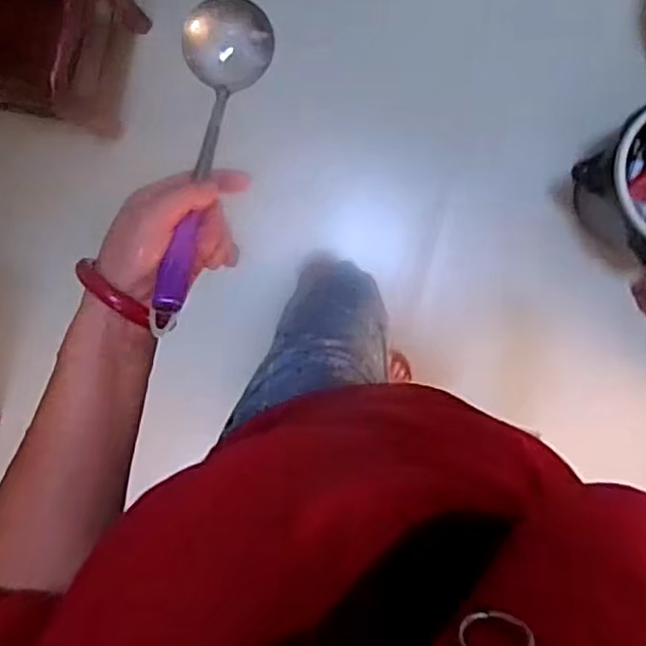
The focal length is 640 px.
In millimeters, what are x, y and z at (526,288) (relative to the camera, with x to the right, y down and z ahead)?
(443, -93, 1444)

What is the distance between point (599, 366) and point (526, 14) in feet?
2.449

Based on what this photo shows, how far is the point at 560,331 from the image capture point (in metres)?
1.411

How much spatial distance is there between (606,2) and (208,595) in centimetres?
136.8

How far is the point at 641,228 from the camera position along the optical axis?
1.040 meters

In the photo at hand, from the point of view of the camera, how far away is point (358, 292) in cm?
78.2

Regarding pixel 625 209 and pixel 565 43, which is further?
pixel 565 43

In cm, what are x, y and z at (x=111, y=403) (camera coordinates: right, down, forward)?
(-13.5, 4.7, 41.1)

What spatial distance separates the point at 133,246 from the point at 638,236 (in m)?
0.946

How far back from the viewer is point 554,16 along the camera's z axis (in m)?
1.277

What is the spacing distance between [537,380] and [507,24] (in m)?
0.769

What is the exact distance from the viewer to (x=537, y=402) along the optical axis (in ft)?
4.722

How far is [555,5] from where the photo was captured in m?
1.267

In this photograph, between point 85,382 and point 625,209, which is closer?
point 85,382

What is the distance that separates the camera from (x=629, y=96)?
1271 mm

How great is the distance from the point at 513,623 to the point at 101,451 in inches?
10.61

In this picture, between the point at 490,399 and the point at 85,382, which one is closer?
the point at 85,382

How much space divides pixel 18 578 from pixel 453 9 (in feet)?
4.409

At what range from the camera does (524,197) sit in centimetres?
142.6

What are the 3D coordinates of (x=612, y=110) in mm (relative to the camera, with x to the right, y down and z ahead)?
(592, -448, 1295)

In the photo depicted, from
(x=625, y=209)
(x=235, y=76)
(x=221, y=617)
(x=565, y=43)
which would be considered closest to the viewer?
(x=221, y=617)

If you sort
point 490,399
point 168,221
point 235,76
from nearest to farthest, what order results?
point 168,221
point 235,76
point 490,399

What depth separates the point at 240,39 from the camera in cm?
45.9
